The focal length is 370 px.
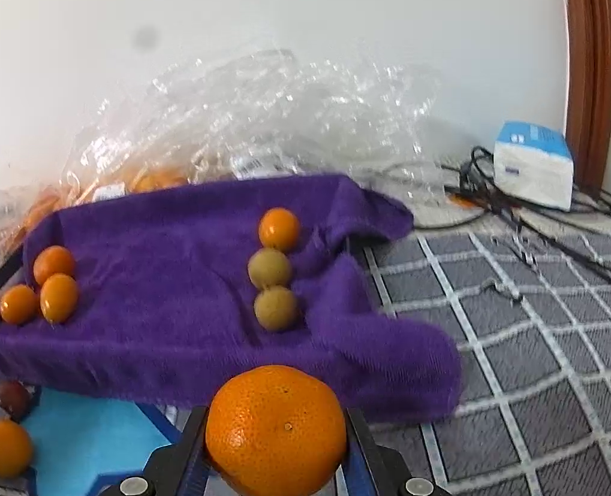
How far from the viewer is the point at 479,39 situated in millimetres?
393

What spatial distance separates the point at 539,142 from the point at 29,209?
58.4 cm

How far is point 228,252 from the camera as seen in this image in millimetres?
285

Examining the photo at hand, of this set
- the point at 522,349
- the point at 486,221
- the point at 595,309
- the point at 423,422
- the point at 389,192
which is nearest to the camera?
the point at 423,422

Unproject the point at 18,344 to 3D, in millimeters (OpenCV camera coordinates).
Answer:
(-178, 51, 174)

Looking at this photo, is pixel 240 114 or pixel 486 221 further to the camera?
pixel 240 114

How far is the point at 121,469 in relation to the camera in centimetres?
14.2

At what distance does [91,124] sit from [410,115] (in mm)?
366

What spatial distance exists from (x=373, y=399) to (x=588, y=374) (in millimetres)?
131

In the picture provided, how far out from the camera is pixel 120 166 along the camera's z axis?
0.40m

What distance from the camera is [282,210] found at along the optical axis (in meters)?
0.27

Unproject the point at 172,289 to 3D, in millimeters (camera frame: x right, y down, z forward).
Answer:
(-94, 28, 251)

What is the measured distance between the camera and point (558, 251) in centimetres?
26.0

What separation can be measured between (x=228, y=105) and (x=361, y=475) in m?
0.41

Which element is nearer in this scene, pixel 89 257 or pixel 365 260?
pixel 365 260

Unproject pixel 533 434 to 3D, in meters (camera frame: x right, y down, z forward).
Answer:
(0.110, 0.080, 0.134)

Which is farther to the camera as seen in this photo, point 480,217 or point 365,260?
point 480,217

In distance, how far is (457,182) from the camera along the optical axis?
1.238ft

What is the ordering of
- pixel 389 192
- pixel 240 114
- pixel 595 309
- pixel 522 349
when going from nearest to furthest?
pixel 522 349
pixel 595 309
pixel 389 192
pixel 240 114

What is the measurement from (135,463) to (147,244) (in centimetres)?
21.3

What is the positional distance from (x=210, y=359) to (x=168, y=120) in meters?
0.34

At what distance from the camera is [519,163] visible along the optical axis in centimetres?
32.6

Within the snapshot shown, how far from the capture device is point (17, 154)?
44.3cm
